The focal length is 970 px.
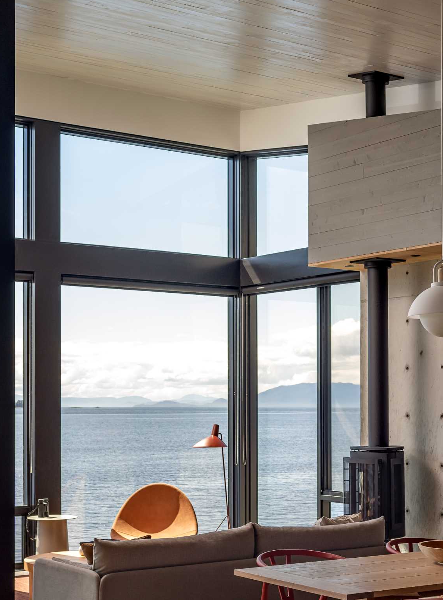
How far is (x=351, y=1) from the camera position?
6551 millimetres

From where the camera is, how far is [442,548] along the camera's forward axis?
4.72 meters

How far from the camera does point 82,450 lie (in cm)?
3347

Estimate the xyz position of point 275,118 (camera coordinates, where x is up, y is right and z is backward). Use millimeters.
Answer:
(1875, 563, -10181)

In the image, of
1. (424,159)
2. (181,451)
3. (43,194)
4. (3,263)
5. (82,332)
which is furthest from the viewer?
(181,451)

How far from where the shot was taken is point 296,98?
379 inches

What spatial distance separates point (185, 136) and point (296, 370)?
2.68 meters

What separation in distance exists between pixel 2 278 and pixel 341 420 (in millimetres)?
6330

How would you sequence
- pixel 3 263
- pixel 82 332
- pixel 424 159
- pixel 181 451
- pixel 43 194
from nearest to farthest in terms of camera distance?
pixel 3 263 < pixel 424 159 < pixel 43 194 < pixel 82 332 < pixel 181 451

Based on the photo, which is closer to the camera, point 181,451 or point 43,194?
point 43,194

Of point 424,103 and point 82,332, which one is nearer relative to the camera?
point 424,103

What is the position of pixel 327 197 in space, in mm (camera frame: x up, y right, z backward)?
(883, 917, -8435)

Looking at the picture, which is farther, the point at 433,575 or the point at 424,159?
the point at 424,159

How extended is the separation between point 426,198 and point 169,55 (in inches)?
97.0

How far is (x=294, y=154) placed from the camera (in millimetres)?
10201

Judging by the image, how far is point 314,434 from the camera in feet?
32.5

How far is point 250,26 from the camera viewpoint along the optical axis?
23.7 feet

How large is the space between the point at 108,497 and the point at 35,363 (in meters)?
24.3

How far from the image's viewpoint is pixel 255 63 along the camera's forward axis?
8307 mm

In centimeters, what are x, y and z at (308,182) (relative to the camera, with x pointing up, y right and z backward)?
(103, 76, -856)

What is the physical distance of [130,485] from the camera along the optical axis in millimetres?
32642

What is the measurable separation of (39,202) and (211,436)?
272 centimetres

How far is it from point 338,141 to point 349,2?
1857mm
